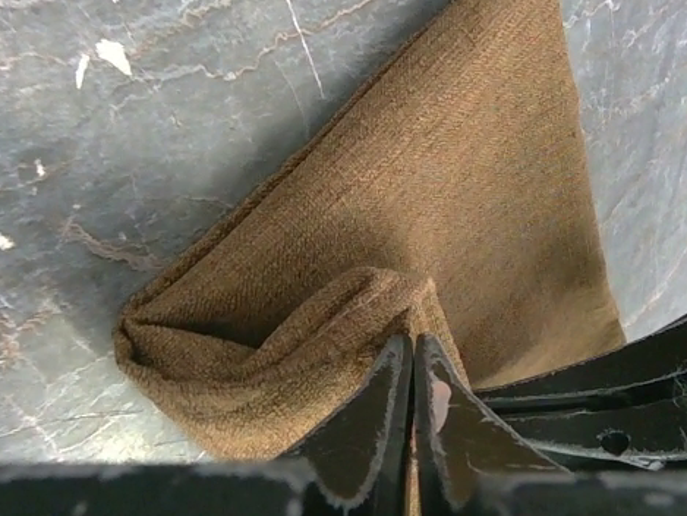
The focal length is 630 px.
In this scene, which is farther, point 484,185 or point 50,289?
point 484,185

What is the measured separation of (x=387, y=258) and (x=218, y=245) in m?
0.06

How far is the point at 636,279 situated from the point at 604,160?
0.407 feet

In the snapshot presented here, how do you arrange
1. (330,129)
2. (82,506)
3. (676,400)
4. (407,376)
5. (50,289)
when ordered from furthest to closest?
(676,400) → (330,129) → (50,289) → (407,376) → (82,506)

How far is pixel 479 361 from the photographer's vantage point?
26.0 cm

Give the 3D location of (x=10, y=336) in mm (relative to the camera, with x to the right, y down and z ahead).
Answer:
(-68, 16, 139)

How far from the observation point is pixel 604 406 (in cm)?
21.5

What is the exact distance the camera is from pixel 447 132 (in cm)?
19.2

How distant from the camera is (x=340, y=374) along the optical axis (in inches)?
5.74

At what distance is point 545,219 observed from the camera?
252 mm

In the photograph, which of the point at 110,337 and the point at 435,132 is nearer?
the point at 110,337

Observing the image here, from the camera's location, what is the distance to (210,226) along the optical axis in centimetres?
16.1

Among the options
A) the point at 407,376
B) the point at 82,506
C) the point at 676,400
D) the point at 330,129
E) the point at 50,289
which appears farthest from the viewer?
the point at 676,400

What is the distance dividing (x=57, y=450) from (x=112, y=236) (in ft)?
0.18

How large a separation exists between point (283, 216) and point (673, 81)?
0.25 metres

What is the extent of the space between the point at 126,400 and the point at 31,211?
5.5cm

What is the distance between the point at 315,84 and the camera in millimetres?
166

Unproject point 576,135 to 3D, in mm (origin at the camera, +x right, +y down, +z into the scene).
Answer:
(91, -48, 239)

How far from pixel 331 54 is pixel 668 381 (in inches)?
6.02

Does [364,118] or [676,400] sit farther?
[676,400]

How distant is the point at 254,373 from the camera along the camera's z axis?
15.2 cm

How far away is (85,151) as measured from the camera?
5.33 inches

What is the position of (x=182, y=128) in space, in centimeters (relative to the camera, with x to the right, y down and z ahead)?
(-3.5, -2.9, 14.7)
